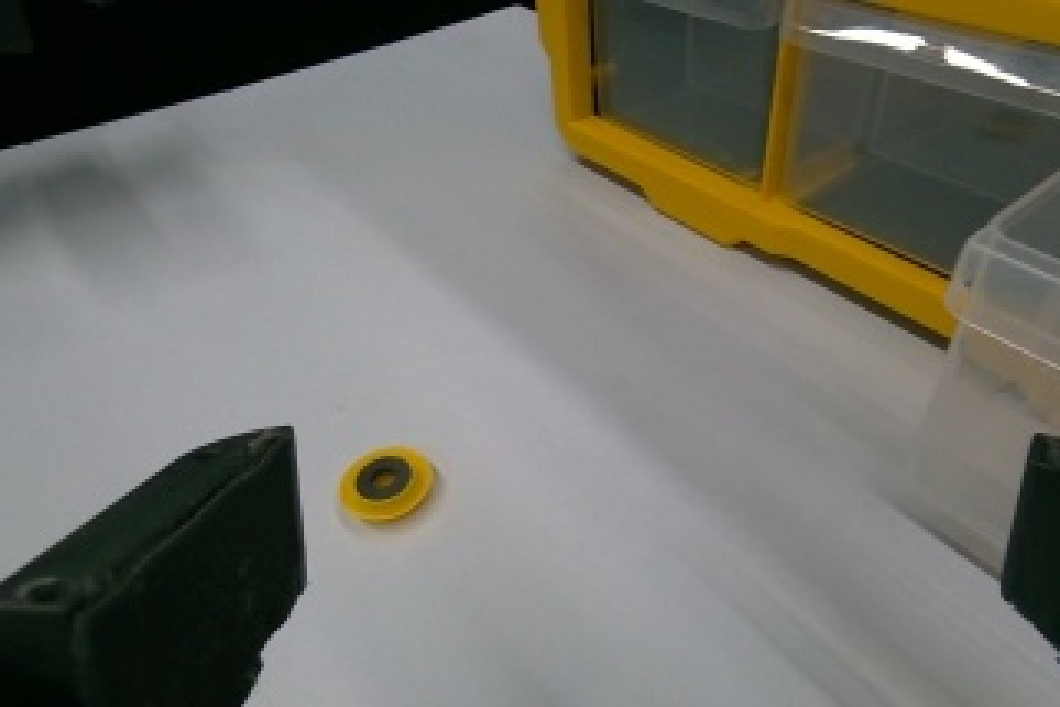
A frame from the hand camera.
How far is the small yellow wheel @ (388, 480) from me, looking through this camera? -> I'd estimate 23.6 centimeters.
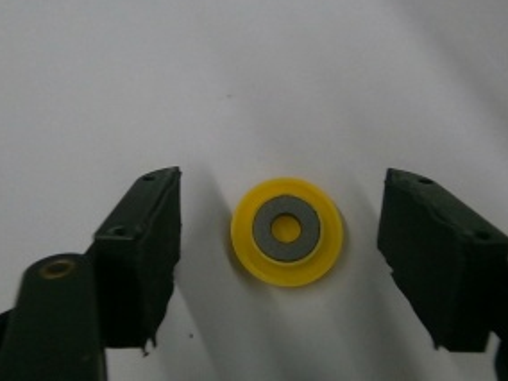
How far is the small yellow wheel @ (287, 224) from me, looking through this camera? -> I'd estimate 10.9 centimeters.
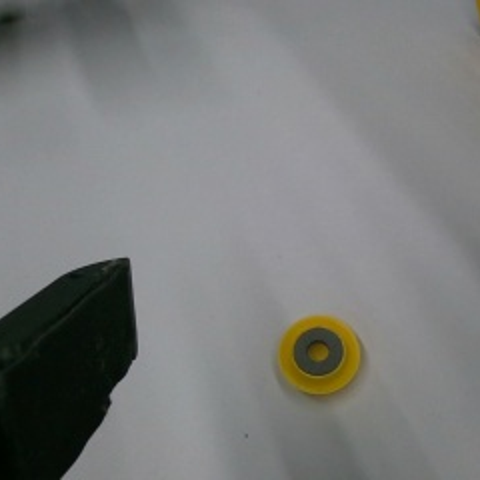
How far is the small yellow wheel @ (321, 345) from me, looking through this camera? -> I'd estimate 16.3 centimeters.
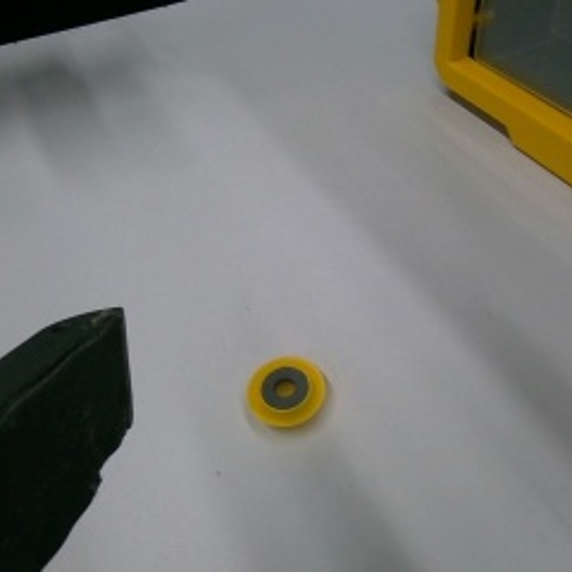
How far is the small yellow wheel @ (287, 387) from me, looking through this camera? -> I'd estimate 20.1 centimeters.
